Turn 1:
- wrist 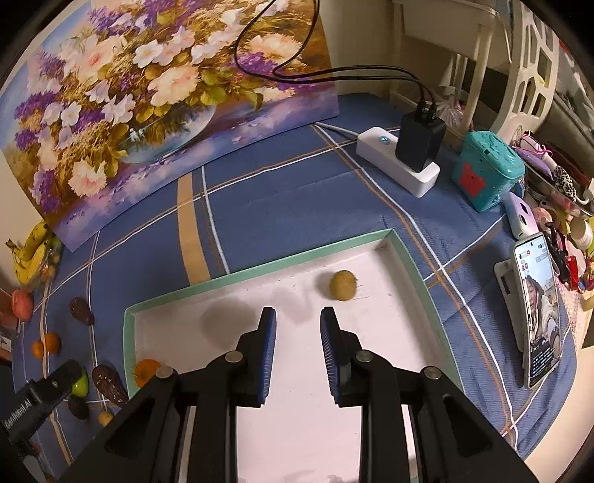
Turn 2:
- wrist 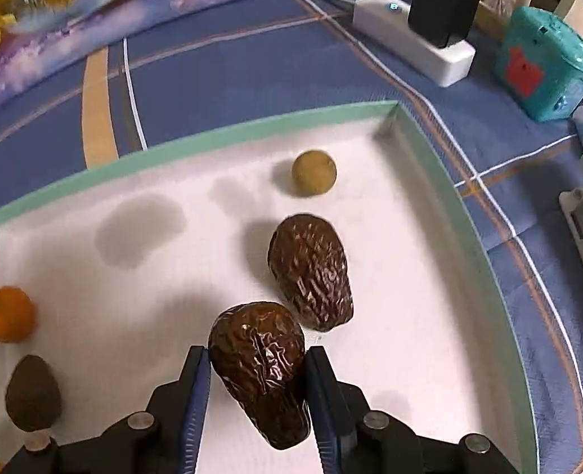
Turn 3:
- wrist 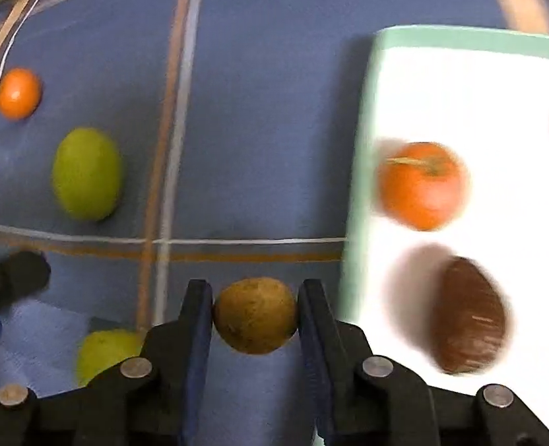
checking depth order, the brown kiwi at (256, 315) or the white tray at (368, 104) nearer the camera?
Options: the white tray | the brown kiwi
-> the brown kiwi
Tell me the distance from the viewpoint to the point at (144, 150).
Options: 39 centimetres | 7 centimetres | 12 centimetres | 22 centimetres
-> 22 centimetres
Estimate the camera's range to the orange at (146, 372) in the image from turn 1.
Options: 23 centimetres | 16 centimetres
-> 16 centimetres
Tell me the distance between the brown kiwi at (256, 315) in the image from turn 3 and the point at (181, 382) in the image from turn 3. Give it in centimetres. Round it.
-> 4 centimetres
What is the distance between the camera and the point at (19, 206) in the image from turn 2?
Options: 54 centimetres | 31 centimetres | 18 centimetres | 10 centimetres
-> 18 centimetres
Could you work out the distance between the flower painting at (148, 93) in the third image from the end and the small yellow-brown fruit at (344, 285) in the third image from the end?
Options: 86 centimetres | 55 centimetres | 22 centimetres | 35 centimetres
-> 35 centimetres
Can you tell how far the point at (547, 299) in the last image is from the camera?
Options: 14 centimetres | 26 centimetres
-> 14 centimetres
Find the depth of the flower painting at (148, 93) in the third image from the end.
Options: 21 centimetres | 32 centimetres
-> 21 centimetres
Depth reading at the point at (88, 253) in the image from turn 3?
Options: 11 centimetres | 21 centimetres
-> 21 centimetres
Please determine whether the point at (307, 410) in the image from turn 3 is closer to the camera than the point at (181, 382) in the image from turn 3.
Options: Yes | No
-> No
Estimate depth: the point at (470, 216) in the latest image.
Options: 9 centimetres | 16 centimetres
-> 16 centimetres
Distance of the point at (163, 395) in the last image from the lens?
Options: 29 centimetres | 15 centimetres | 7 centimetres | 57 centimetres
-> 7 centimetres
